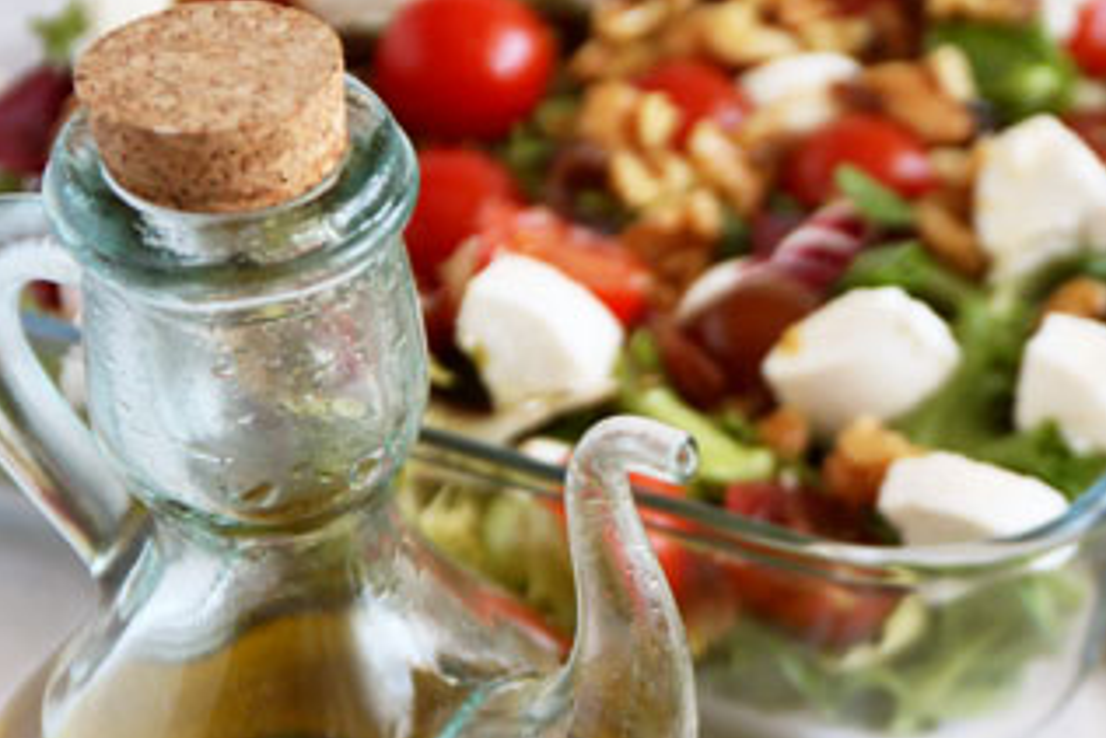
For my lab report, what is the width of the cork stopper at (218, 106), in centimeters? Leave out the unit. 2.8
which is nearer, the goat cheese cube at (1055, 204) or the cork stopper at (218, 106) cork stopper
